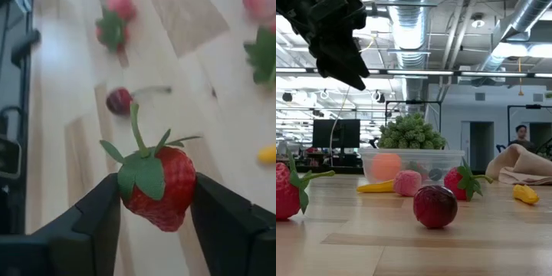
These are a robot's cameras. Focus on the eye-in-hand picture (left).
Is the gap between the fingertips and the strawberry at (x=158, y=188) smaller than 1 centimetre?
No.
